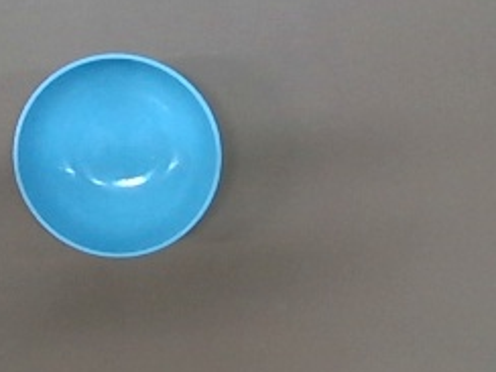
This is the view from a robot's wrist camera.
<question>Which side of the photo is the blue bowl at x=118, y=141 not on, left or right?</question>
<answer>right</answer>
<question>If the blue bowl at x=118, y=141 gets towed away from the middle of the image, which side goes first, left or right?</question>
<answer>left</answer>
